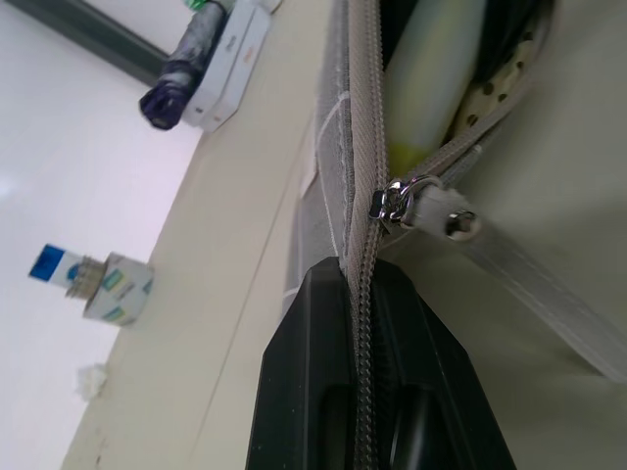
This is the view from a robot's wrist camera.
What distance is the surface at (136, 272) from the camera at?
55.1 cm

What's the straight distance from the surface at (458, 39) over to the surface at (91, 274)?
54.4 cm

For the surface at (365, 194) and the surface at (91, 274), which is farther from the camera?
the surface at (91, 274)

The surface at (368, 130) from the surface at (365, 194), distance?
1.5 cm

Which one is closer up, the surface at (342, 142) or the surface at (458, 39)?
the surface at (342, 142)

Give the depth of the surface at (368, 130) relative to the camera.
8.6 cm

